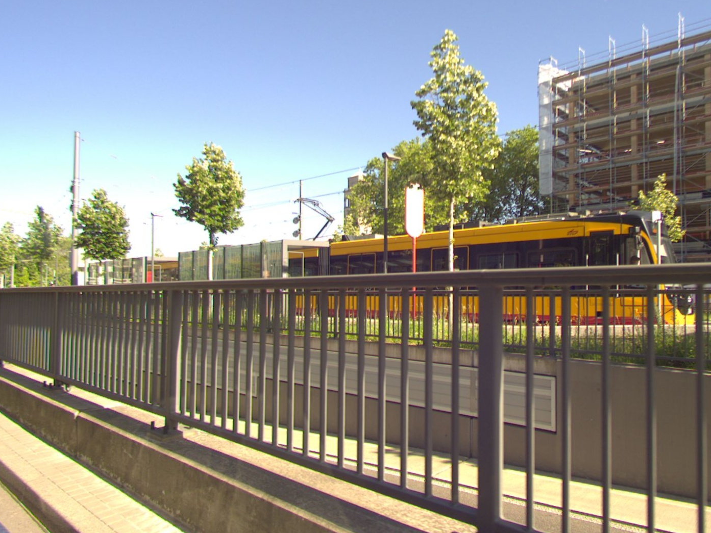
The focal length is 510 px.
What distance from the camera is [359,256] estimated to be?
19.4m

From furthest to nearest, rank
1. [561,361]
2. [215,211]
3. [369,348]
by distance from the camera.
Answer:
1. [215,211]
2. [369,348]
3. [561,361]

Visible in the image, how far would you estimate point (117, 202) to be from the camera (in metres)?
25.3

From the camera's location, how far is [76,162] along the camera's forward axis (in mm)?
28906

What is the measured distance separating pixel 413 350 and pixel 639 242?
6.98m

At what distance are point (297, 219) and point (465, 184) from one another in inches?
1169

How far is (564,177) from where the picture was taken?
49271 millimetres

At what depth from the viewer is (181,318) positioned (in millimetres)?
3523

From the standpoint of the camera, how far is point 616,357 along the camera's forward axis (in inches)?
280

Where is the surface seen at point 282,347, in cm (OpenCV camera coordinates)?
(-170, 185, 1208)

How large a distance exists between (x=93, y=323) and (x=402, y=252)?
13.9 metres

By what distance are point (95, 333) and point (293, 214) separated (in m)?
34.7

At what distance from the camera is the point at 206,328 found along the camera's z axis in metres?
15.5

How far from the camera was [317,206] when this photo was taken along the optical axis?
24.3m

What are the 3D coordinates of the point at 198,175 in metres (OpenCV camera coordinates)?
(-5.02, -2.87, 17.01)

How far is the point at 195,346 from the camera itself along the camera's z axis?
585 inches

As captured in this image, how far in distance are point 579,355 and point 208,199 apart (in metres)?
12.8

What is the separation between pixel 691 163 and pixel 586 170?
26.4ft

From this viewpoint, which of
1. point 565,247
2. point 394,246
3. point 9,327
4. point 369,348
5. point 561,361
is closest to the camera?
point 9,327

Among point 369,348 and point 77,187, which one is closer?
point 369,348

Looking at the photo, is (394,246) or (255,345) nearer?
(255,345)

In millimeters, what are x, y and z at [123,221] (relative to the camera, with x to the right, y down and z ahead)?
(-10791, -2019, 24881)

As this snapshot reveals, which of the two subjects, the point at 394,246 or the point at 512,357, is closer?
the point at 512,357
